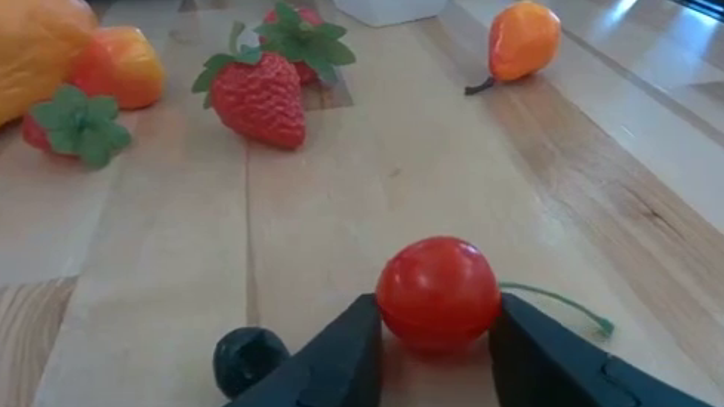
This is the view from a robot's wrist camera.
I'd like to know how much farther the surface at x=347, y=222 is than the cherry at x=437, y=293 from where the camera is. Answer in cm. about 5.1 cm
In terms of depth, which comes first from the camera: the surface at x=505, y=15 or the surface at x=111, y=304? the surface at x=111, y=304
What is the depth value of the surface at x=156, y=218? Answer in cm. about 14.9 cm
